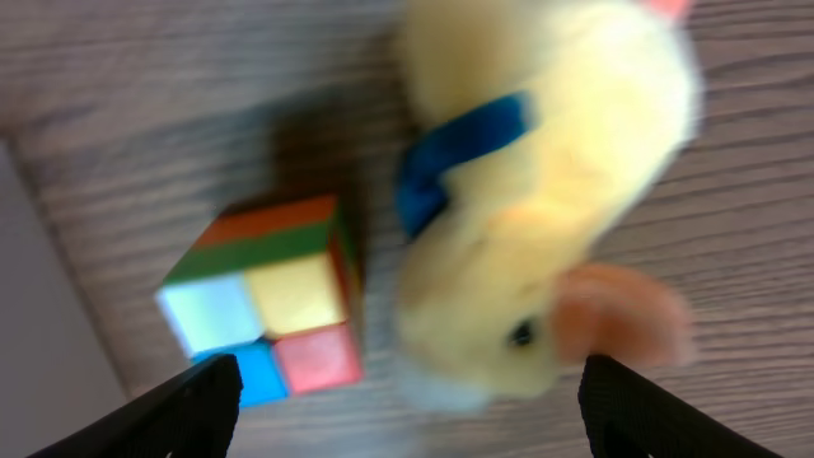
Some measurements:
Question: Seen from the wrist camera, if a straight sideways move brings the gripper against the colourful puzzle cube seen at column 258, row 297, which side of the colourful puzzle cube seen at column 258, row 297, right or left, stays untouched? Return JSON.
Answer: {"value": "left"}

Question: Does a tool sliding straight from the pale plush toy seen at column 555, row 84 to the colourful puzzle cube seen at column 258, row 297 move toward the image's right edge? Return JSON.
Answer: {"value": "no"}

